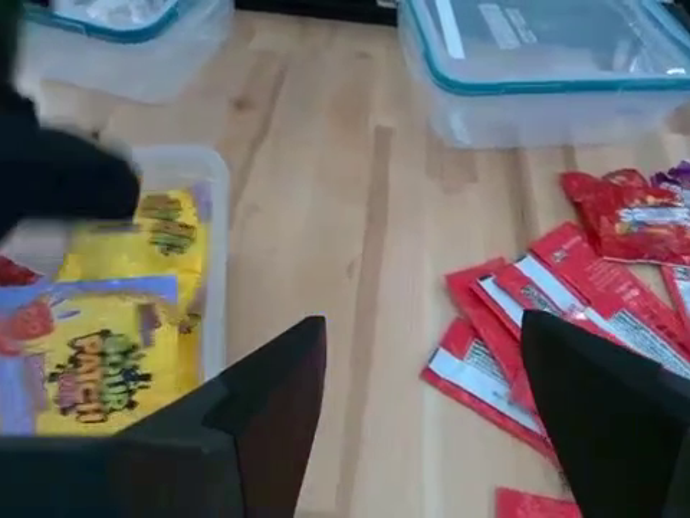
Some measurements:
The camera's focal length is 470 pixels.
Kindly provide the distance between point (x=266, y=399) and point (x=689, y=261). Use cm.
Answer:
approx. 36.5cm
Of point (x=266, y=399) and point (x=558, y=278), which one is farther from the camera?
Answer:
point (x=558, y=278)
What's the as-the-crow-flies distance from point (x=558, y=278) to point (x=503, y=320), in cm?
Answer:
approx. 5.8cm
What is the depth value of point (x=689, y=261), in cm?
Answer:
approx. 31.9cm
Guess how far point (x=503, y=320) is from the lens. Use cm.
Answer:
approx. 28.9cm
